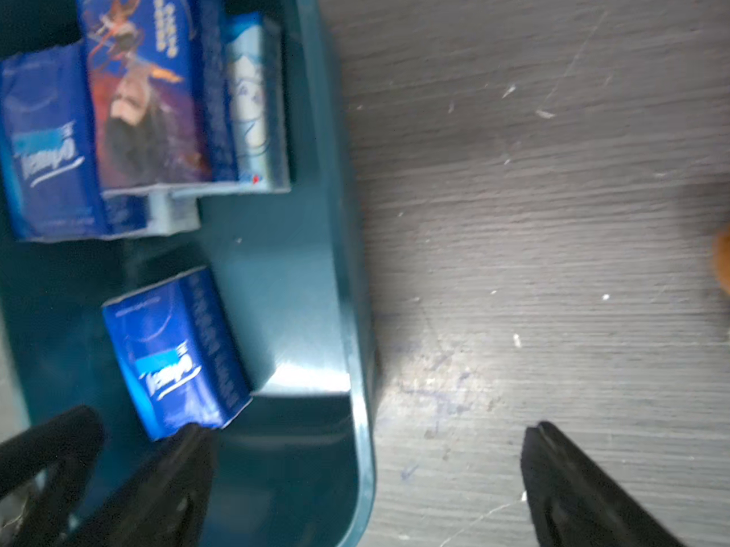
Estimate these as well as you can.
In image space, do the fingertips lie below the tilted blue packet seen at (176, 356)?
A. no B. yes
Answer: B
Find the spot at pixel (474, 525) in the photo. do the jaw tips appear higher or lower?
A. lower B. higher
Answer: B
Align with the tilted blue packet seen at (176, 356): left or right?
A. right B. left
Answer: B
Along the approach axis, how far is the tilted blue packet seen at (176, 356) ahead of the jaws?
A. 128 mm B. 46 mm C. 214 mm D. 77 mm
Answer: D
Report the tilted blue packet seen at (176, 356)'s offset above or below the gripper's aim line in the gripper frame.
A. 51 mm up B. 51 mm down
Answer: B
